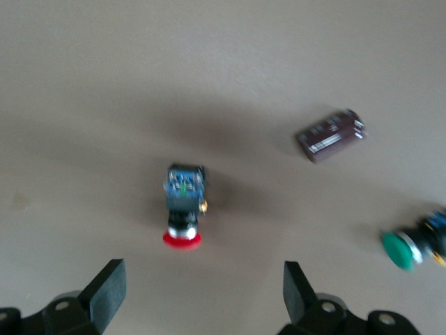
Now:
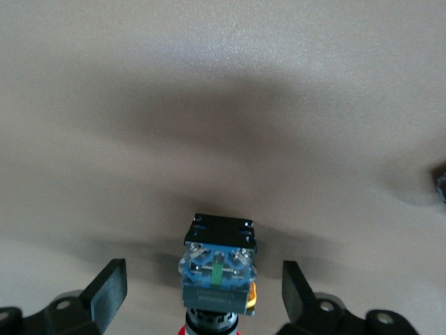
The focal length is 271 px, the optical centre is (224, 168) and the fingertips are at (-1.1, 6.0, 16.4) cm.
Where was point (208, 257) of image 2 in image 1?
[179, 180]
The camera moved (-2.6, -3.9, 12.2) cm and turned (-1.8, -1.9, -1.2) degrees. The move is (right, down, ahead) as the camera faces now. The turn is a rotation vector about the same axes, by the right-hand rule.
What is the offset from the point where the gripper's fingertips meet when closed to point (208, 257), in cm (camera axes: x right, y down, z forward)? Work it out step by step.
In image 1: (179, 180)
Lens distortion: small
Corrected for the turn = (179, 180) rotated by (1.8, 1.9, 1.2) degrees = (188, 171)
Shift in y = 171 - 257 = -86 px
Pixels from centre = 171 - 168 = 3 px
Depth = (focal length × move down - pixels from centre × move ahead) / shift = (271 × (-3.9) - 3 × 12.2) / (-86) = (-1056.9 - 36.6) / (-86) = -1093.5 / (-86) = 12.7 cm
Right of the camera = (x - centre x) × depth / focal length = (208 - 224) × 12.7 / 271 = -0.7 cm
Down from the camera = (y - centre y) × depth / focal length = (257 - 168) × 12.7 / 271 = 4.2 cm
Offset = (right, down, depth) - fingertips = (-0.7, 4.2, 12.7) - (-1.1, 6.0, 16.4) = (0.4, -1.8, -3.7) cm
If I closed now, would that point be between the fingertips? no
